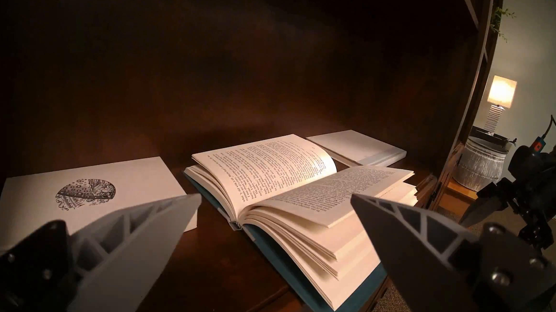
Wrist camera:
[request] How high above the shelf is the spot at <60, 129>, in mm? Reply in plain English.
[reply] The spot at <60, 129> is 86 mm above the shelf.
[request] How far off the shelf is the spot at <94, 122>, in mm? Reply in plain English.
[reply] Relative to the shelf, the height of the spot at <94, 122> is 92 mm.
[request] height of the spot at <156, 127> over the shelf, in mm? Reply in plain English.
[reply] Measured up from the shelf, the spot at <156, 127> is at 76 mm.
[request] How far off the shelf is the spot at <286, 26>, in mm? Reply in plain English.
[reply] Measured up from the shelf, the spot at <286, 26> is at 273 mm.
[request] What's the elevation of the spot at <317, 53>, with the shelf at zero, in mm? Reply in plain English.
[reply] Relative to the shelf, the height of the spot at <317, 53> is 234 mm.
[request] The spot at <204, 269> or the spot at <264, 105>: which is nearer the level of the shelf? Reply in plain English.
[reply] The one that's lower is the spot at <204, 269>.
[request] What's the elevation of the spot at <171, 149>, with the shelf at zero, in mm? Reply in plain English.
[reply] Relative to the shelf, the height of the spot at <171, 149> is 34 mm.
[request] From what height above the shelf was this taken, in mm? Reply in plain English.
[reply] The lens's height over the shelf is 225 mm.
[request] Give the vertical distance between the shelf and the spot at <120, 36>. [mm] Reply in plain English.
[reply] Relative to the shelf, the height of the spot at <120, 36> is 214 mm.
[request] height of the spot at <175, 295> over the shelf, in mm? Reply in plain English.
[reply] Measured up from the shelf, the spot at <175, 295> is at 0 mm.
